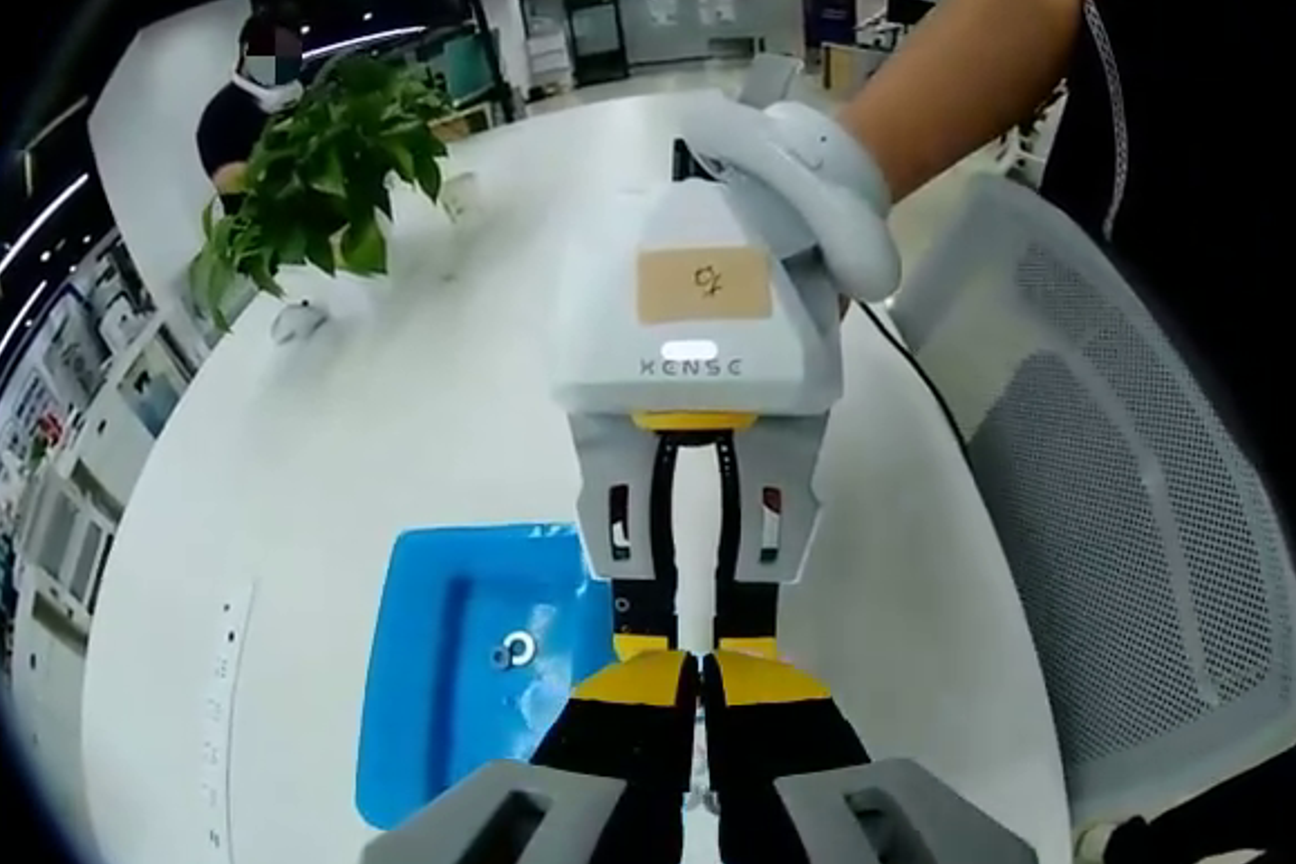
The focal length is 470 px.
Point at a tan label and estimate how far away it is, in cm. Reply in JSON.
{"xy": [699, 280], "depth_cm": 8.9}
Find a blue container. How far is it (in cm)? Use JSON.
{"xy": [446, 710], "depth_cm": 20.7}
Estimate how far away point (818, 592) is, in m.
0.25
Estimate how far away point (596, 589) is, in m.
0.24
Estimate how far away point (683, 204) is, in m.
0.09
